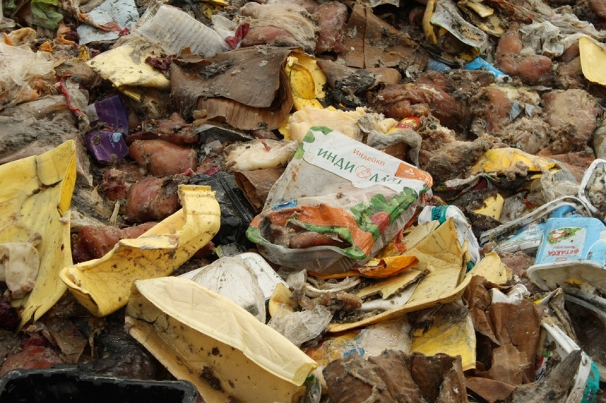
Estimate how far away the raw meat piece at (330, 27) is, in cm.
436.3
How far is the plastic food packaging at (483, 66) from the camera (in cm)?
451.6
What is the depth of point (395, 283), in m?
2.473
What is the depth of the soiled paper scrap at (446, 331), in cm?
222.7
